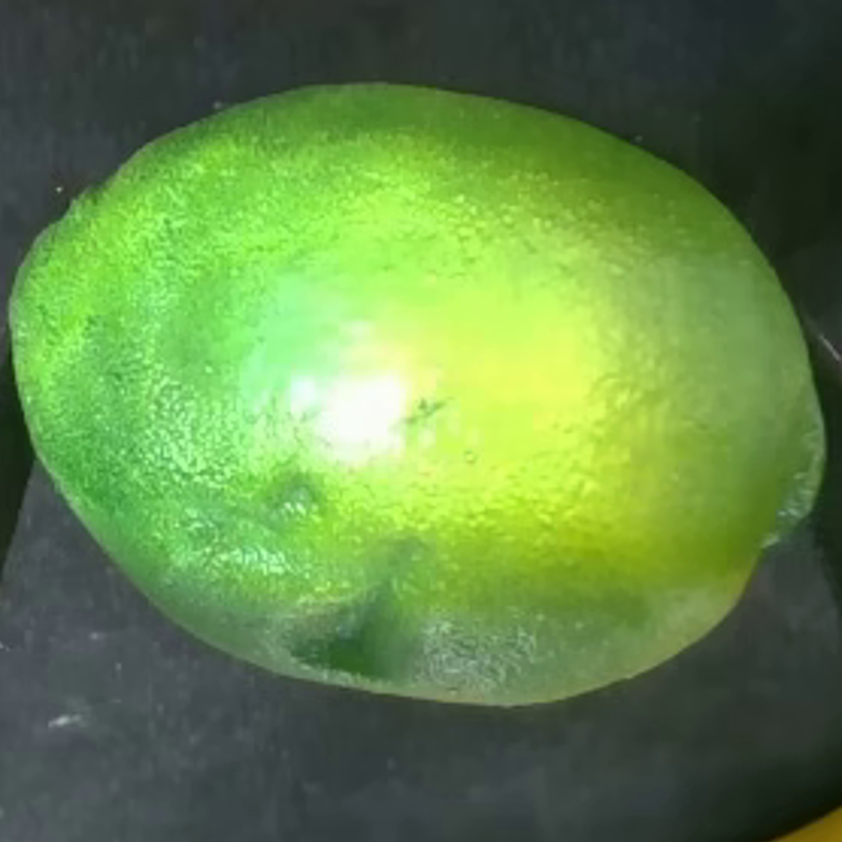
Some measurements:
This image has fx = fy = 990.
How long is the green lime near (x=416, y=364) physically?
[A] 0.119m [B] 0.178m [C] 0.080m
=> C
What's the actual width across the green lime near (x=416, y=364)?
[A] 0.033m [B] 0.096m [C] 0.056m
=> C
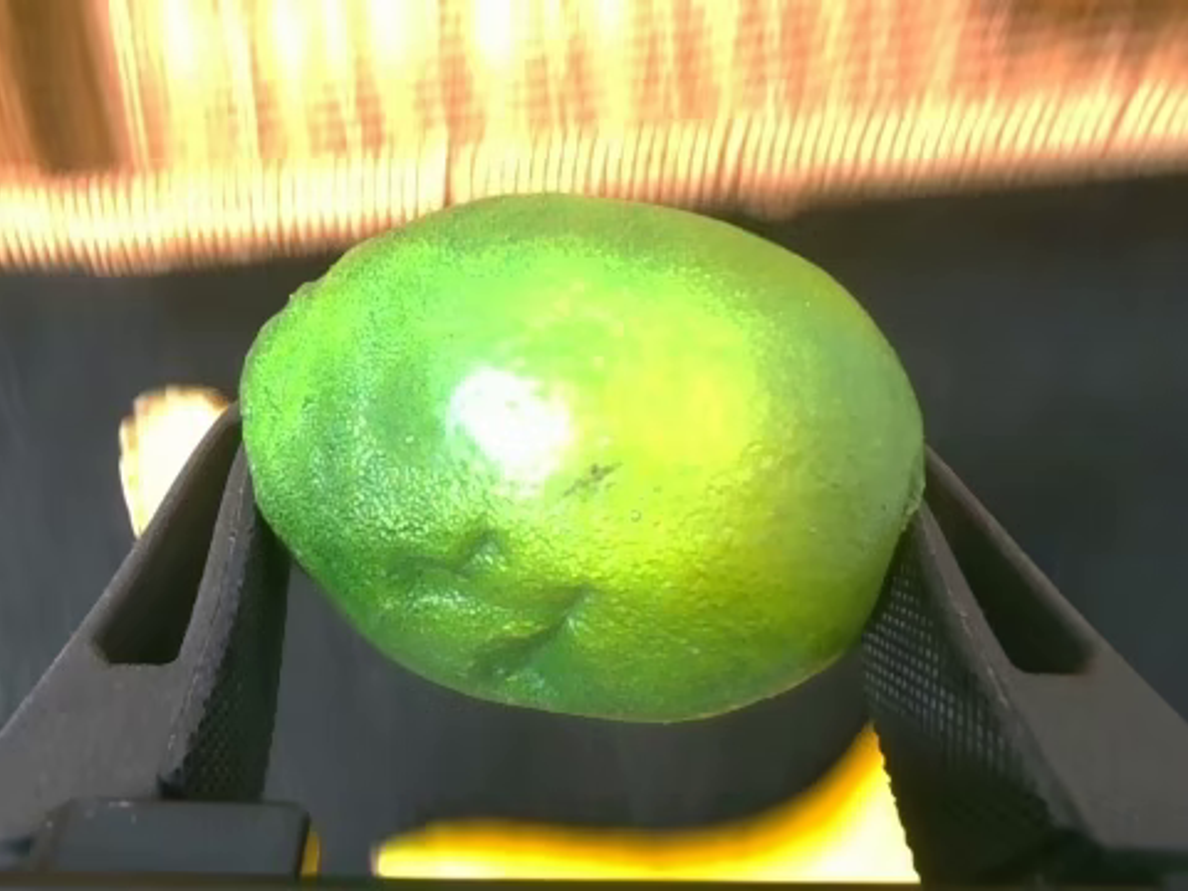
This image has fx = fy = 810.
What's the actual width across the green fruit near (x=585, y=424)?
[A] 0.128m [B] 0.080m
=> B
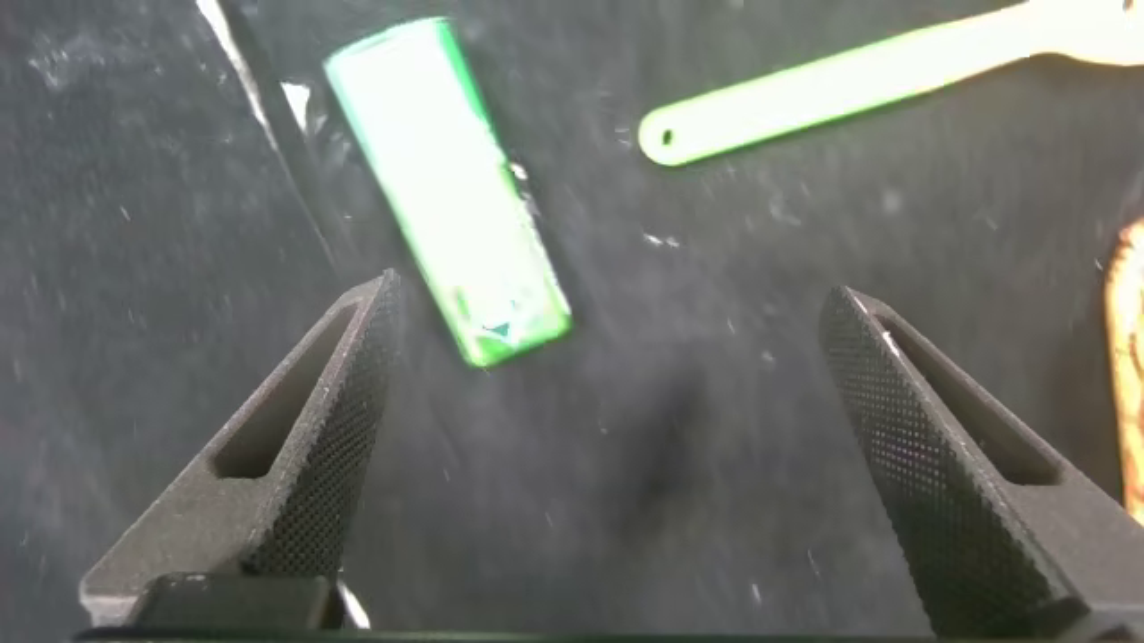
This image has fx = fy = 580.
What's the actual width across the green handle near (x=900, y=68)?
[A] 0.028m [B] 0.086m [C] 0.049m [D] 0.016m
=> D
